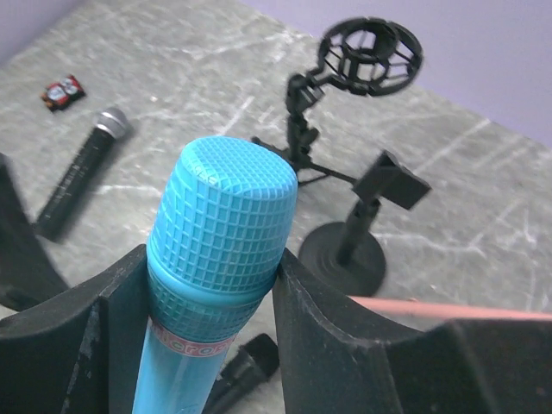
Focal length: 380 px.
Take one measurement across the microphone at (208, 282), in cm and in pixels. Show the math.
Physical span ≈ 3.9 cm
Opposite edges: (147, 264), (262, 299)
Apparent span = √((262 − 147)² + (299 − 264)²) = 120 px
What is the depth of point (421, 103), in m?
0.575
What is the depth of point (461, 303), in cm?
44.6
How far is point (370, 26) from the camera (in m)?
0.362
